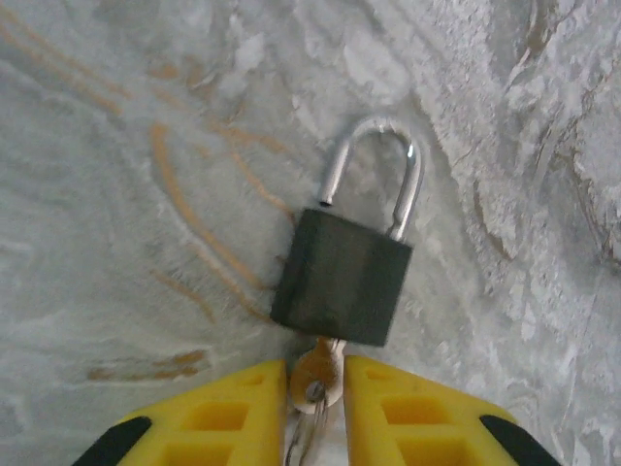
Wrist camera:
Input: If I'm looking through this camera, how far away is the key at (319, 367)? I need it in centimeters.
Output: Roughly 9.5cm
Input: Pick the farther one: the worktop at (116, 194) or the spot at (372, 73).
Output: The spot at (372, 73)
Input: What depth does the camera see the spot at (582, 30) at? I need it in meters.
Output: Roughly 0.160m
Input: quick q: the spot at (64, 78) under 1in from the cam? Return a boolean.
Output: False
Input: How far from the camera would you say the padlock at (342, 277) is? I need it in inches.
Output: Roughly 3.5in
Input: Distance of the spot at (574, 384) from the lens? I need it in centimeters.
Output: Roughly 18.9cm
